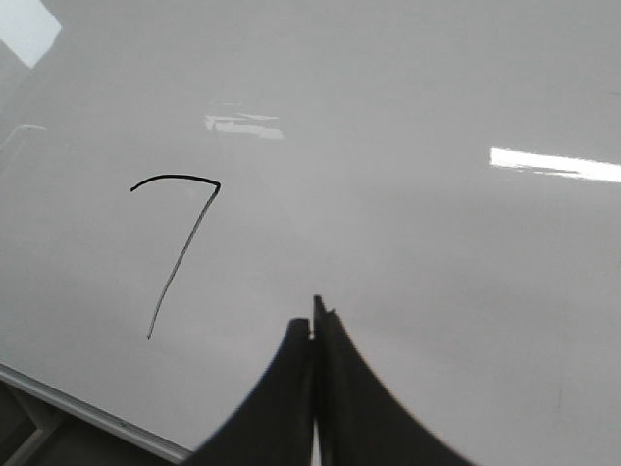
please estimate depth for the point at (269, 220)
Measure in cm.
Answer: 40.0 cm, roughly.
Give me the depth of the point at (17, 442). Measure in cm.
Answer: That's 112.0 cm.
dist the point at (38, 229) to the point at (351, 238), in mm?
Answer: Roughly 353 mm.
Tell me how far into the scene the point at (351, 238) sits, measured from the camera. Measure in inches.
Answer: 14.6 in, roughly.
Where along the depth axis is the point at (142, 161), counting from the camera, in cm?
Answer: Close to 45.2 cm.
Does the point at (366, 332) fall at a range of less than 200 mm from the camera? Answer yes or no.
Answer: No
